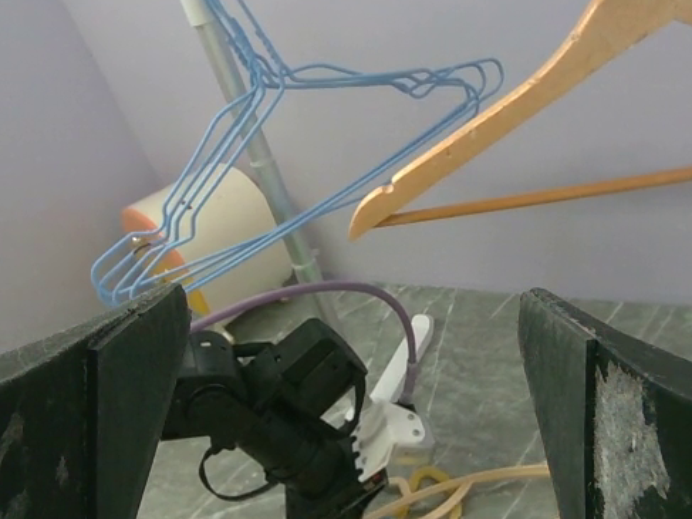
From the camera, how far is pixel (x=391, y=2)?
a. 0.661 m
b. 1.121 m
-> a. 0.661 m
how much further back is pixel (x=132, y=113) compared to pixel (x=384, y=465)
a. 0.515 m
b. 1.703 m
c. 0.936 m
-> a. 0.515 m
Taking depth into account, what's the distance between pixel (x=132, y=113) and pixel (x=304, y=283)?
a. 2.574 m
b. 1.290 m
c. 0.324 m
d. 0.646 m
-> d. 0.646 m
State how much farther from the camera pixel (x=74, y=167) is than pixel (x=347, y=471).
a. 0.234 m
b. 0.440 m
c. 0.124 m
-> b. 0.440 m
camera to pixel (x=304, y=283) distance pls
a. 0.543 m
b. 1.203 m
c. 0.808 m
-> a. 0.543 m
